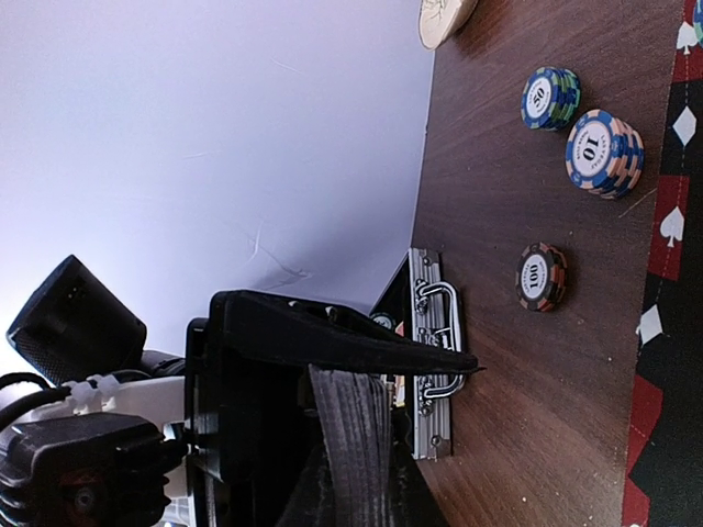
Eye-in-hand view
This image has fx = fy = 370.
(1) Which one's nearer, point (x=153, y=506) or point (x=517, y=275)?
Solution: point (x=153, y=506)
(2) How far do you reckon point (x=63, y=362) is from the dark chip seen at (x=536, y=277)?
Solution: roughly 25.1 cm
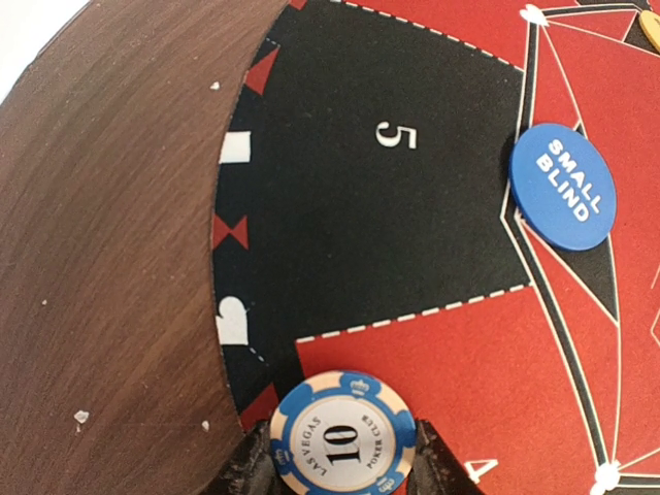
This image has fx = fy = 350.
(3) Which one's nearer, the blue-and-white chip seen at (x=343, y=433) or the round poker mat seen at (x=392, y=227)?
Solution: the blue-and-white chip
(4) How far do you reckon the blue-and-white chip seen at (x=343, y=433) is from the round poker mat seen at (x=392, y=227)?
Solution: roughly 6.2 cm
